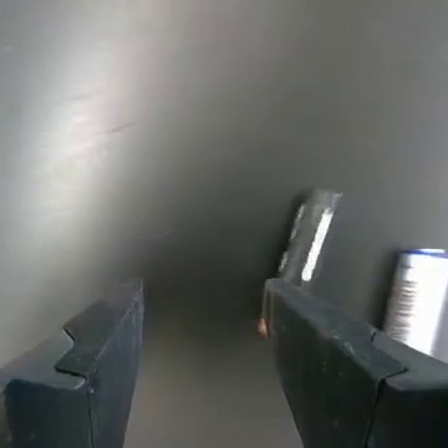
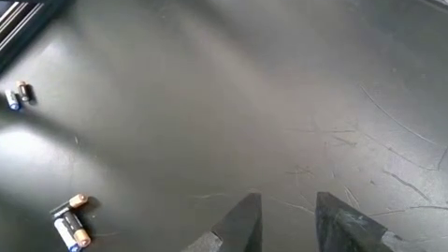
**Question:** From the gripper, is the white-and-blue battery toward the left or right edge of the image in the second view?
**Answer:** left

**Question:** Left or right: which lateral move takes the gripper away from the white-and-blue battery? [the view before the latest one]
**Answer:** left

